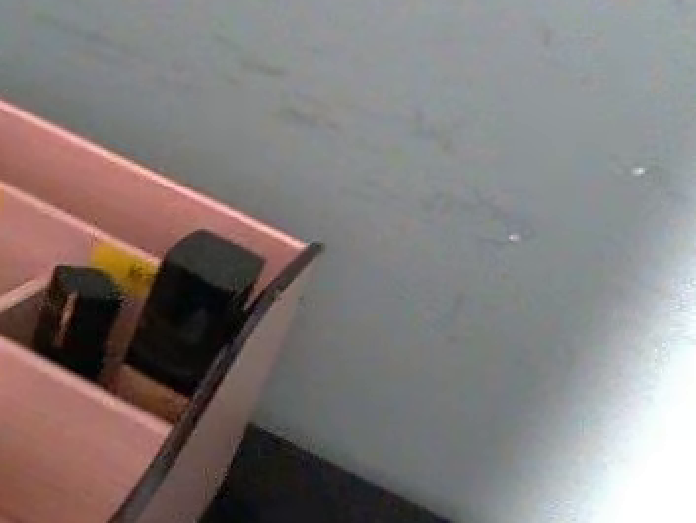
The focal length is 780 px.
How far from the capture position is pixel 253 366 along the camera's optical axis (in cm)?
27.5

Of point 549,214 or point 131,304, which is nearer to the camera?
point 131,304

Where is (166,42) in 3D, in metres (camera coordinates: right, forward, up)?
(-0.093, 0.396, 0.112)

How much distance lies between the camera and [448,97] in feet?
1.255

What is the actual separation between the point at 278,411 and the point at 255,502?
84 millimetres

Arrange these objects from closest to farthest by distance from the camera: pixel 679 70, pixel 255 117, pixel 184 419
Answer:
pixel 184 419 < pixel 679 70 < pixel 255 117

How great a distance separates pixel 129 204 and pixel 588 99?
8.39 inches

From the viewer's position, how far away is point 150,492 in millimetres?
201

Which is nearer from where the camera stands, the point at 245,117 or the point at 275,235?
the point at 275,235

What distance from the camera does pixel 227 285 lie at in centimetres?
22.9

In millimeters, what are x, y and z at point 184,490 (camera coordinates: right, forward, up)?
(-55, 252, -77)

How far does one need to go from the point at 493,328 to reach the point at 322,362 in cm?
9.4

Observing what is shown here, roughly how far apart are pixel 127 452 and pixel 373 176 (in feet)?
0.707

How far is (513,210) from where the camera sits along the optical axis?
0.394 meters

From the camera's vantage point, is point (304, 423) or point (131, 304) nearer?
point (131, 304)

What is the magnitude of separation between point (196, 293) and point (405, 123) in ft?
0.630

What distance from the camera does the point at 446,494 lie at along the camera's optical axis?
0.442 meters

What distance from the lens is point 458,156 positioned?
0.390 metres

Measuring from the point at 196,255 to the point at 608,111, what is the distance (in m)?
0.224

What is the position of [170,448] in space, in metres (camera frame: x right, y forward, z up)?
(-0.050, 0.211, -0.053)

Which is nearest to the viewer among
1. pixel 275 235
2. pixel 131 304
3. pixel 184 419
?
pixel 184 419

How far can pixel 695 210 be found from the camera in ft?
1.249

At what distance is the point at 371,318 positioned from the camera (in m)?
0.421
